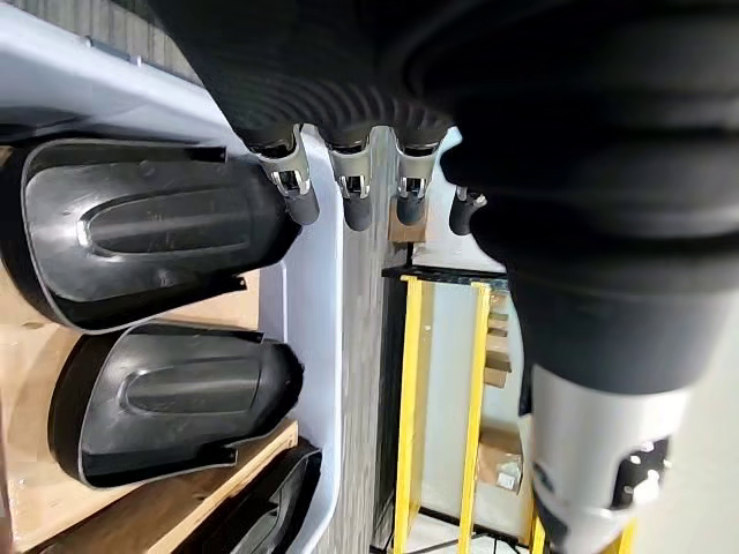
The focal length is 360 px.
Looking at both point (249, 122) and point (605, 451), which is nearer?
point (605, 451)

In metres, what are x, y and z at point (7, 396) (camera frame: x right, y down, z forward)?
(-0.251, 0.067, 0.243)

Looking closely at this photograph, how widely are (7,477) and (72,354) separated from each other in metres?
0.09

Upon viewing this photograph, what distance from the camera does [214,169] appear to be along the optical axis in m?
0.33

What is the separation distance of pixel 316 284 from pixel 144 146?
23.7cm

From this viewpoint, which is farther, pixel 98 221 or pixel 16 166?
pixel 98 221

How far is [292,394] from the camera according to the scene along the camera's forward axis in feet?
1.56

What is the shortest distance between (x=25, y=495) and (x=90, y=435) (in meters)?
0.05

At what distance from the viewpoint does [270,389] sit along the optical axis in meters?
0.44

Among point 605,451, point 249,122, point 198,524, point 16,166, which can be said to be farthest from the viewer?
point 198,524

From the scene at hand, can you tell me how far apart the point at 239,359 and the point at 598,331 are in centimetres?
39.4

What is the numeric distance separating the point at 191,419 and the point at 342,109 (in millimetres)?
361

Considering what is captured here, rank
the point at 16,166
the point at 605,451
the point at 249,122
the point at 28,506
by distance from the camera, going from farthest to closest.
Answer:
1. the point at 28,506
2. the point at 16,166
3. the point at 249,122
4. the point at 605,451

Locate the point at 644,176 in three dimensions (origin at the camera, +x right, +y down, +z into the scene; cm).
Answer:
(3.3, -1.5, 4.5)

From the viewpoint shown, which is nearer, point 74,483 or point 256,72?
point 256,72

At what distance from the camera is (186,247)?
32.3 centimetres

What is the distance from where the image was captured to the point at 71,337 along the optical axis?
270 mm

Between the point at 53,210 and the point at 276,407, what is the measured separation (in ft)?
1.00

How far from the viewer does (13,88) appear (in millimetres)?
186

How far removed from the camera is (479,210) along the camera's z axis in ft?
0.23

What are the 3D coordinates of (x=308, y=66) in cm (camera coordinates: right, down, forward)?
(-1.3, -4.5, 7.0)

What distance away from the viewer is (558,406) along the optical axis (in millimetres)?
65

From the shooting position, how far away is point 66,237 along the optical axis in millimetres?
250
